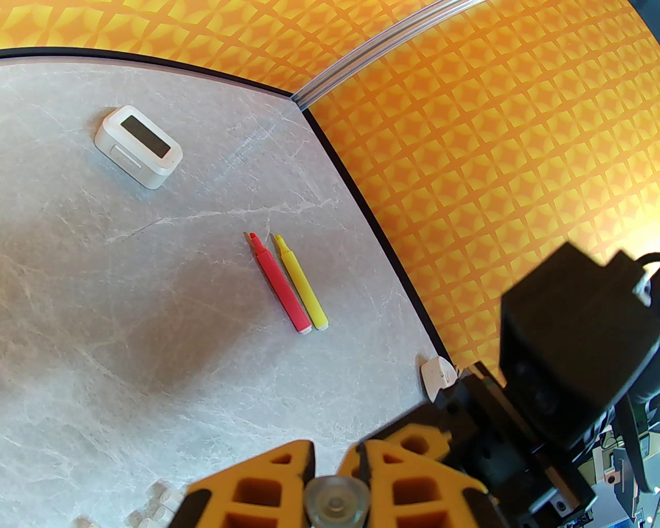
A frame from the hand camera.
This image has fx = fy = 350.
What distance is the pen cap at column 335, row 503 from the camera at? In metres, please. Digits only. 0.064
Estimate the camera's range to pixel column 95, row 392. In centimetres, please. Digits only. 17.5
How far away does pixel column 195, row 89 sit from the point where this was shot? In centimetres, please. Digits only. 39.9
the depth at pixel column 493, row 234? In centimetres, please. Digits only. 66.5
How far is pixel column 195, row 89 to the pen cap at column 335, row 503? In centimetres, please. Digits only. 49.4
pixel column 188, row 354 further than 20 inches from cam No.
